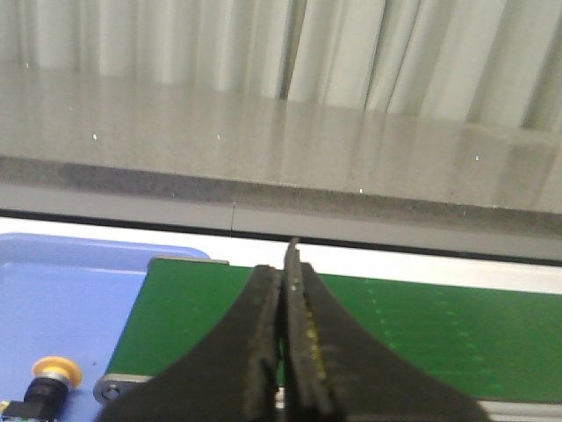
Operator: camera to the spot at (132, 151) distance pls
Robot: 0.616 metres
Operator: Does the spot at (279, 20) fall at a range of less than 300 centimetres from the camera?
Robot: Yes
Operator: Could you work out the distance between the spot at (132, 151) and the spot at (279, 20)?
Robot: 0.587 metres
